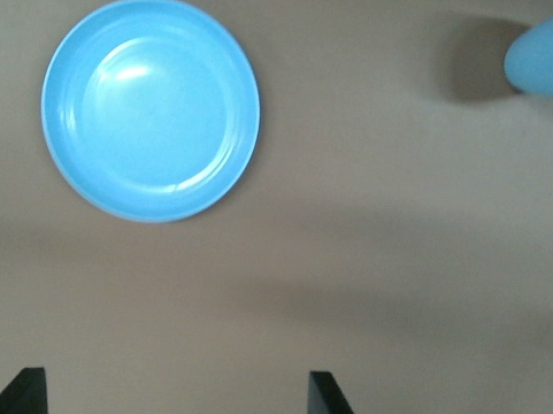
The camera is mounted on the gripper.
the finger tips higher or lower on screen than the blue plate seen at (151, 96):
Lower
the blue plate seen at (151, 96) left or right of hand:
Left
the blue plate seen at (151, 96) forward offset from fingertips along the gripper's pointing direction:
27 cm
